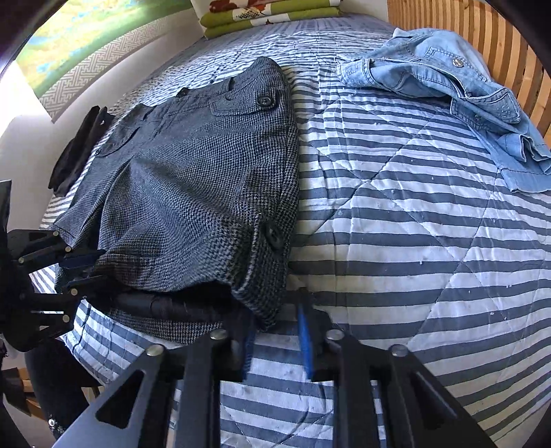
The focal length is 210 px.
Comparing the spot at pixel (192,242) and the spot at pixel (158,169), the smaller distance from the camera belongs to the spot at pixel (192,242).
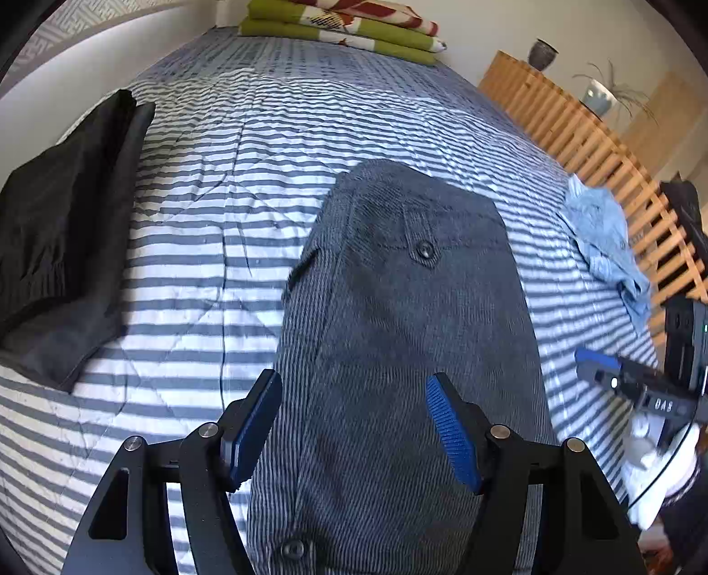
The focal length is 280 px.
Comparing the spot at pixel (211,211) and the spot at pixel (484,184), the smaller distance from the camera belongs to the spot at pixel (211,211).
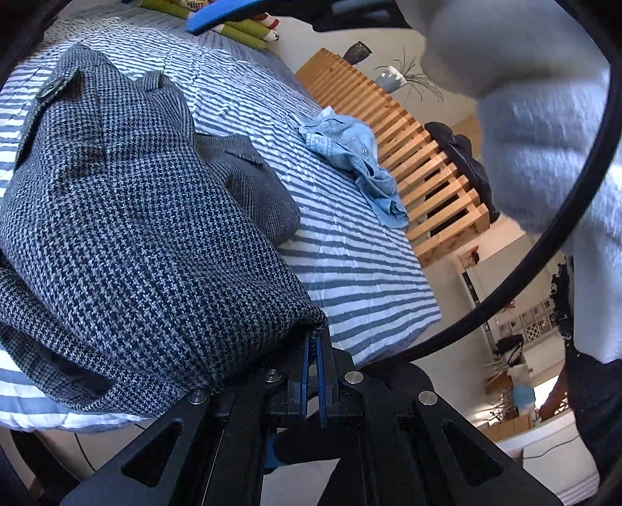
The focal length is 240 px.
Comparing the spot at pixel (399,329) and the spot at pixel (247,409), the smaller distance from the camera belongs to the spot at pixel (247,409).
